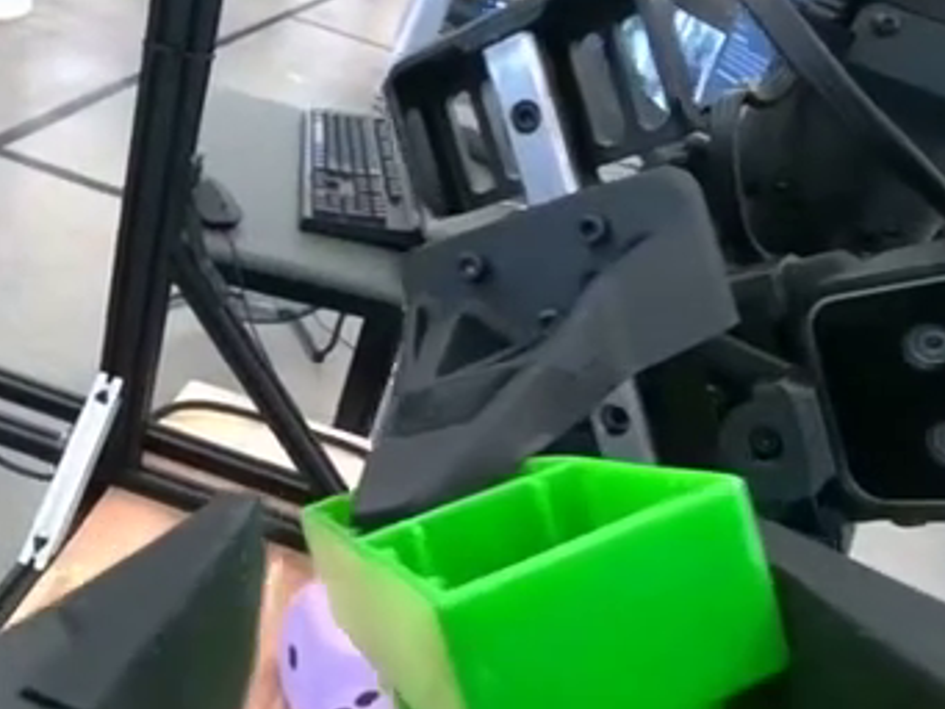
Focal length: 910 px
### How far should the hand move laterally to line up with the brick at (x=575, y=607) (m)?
0.004 meters right

